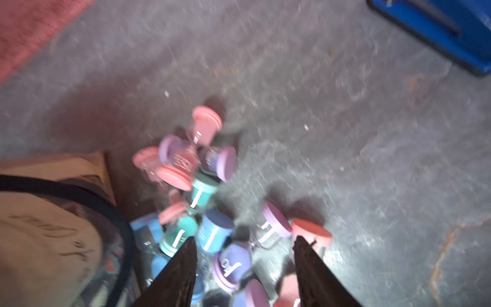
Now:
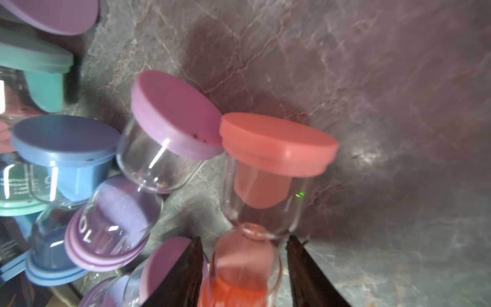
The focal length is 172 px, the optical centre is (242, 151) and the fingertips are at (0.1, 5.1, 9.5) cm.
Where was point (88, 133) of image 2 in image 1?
[225, 219]
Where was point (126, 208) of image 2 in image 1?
[244, 256]
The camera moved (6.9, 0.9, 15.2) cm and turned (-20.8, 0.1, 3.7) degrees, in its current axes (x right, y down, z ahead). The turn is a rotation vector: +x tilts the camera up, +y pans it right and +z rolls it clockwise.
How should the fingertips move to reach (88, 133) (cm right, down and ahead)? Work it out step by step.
In image 1: (225, 219)
Lens distortion: small
With the camera's turn undone = (225, 219) rotated by (20.8, -0.1, -3.7) degrees = (228, 154)
Parallax in x = 228 - 88 = 140 px
Pixels from centre = 228 - 242 = -14 px
Depth = (focal length * move right - pixels from centre * move ahead) / parallax = (172 * 6.9 - (-14) * 15.2) / 140 = (1186.8 - (-212.8)) / 140 = 1399.6 / 140 = 10.0 cm
Right of the camera = (x - centre x) * depth / focal length = (88 - 242) * 10.0 / 172 = -9.0 cm
Down from the camera = (y - centre y) * depth / focal length = (133 - 151) * 10.0 / 172 = -1.0 cm
Offset = (right, down, depth) - fingertips = (-9.0, -1.0, 10.0) - (0.1, 5.1, 9.5) = (-9.1, -6.1, 0.5) cm
If I closed now, would that point be between the fingertips? no
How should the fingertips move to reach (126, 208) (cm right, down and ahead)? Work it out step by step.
In image 1: (244, 256)
Lens distortion: small
With the camera's turn undone = (244, 256) rotated by (20.8, -0.1, -3.7) degrees = (247, 183)
Parallax in x = 247 - 126 = 121 px
Pixels from centre = 247 - 242 = 5 px
Depth = (focal length * move right - pixels from centre * move ahead) / parallax = (172 * 6.9 - 5 * 15.2) / 121 = (1186.8 - 76) / 121 = 1110.8 / 121 = 9.2 cm
Right of the camera = (x - centre x) * depth / focal length = (126 - 242) * 9.2 / 172 = -6.2 cm
Down from the camera = (y - centre y) * depth / focal length = (208 - 151) * 9.2 / 172 = 3.0 cm
Offset = (right, down, depth) - fingertips = (-6.2, 3.0, 9.2) - (0.1, 5.1, 9.5) = (-6.3, -2.1, -0.3) cm
If I closed now, would that point be between the fingertips? no
